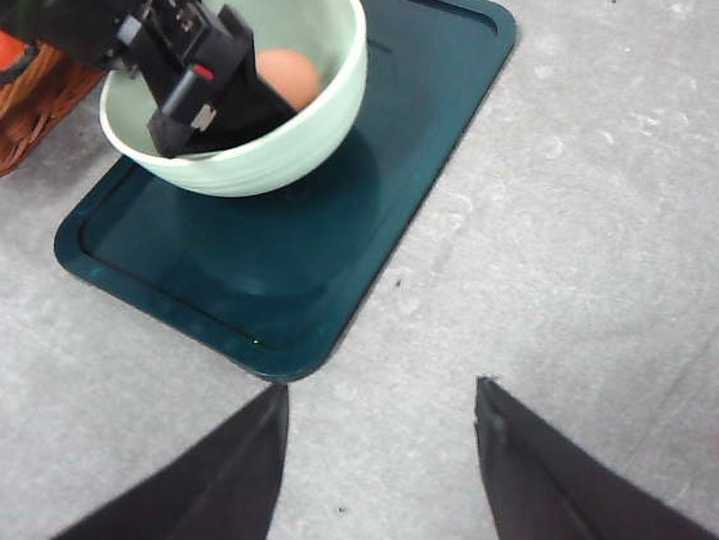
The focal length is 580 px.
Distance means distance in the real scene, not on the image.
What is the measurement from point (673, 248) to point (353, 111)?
6.71 inches

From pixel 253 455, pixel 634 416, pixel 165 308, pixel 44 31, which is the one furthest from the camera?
pixel 165 308

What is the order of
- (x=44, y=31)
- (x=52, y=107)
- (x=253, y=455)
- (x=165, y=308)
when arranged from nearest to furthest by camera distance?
(x=253, y=455), (x=44, y=31), (x=165, y=308), (x=52, y=107)

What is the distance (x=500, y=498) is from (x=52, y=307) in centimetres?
26.7

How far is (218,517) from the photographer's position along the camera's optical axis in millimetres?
84

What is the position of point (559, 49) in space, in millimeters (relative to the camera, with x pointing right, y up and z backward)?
(122, 134, -350)

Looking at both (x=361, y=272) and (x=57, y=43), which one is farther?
(x=361, y=272)

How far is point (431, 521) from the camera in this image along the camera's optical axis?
24.0cm

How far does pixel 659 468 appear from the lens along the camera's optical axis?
0.788 ft

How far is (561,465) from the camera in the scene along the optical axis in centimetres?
8.7

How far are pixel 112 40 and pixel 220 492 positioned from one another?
0.194 m

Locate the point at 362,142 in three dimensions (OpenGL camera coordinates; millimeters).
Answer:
(2, 72, -327)

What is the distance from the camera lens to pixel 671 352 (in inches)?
10.29

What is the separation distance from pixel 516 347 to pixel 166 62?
0.627 feet

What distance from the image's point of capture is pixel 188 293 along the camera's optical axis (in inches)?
11.55

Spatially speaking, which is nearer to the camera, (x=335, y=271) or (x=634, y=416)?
(x=634, y=416)

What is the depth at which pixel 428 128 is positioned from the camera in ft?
1.073

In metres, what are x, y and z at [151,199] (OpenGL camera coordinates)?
(-0.113, 0.039, -0.322)

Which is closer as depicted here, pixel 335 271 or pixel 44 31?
pixel 44 31

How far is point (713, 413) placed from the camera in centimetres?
24.8

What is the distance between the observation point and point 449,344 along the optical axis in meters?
0.273

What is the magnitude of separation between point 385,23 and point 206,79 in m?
0.186

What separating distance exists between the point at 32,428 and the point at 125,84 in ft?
0.533
